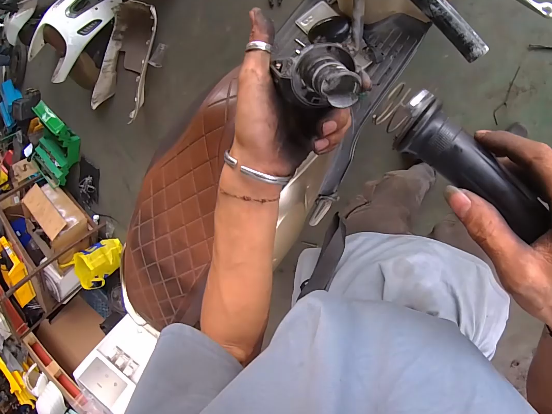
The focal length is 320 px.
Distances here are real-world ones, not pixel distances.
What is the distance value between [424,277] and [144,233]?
0.630 meters

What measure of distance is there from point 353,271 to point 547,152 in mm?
321

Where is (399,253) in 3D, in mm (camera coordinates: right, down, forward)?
(175, 64, 420)

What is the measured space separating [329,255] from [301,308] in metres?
0.156

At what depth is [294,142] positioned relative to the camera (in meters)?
0.267

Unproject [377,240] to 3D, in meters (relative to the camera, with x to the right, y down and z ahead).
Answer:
(0.159, 0.052, 0.476)

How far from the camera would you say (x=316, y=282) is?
0.429 meters

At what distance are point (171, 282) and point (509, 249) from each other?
2.377ft

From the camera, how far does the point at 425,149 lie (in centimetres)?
16.8

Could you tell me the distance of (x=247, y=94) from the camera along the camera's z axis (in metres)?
0.223

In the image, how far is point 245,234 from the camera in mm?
290

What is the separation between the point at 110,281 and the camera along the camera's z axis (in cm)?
221.0

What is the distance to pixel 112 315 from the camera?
2462 mm

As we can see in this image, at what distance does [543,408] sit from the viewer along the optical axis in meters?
0.194

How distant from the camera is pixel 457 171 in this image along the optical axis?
16.3 centimetres

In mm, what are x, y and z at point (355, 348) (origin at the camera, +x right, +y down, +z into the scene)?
(62, 116, 234)
